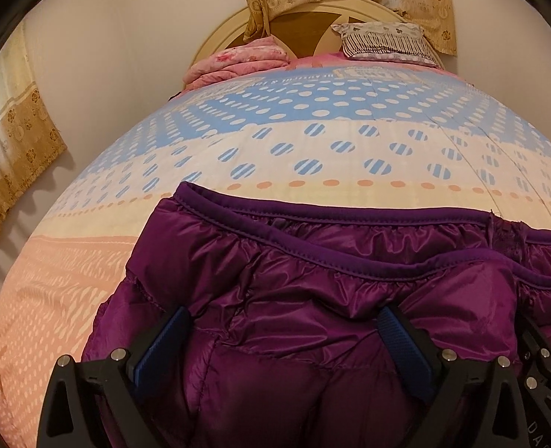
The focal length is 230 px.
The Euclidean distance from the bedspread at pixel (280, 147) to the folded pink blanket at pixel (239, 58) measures 1.033m.
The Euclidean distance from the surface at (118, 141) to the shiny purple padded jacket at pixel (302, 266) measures 0.877m.
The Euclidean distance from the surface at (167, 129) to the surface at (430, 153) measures 0.568m.
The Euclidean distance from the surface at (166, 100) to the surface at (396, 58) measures 1.790m.
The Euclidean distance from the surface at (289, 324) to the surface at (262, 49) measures 1.293m.
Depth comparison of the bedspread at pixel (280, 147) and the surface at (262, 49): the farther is the surface at (262, 49).
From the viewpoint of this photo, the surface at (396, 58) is 0.847m away.
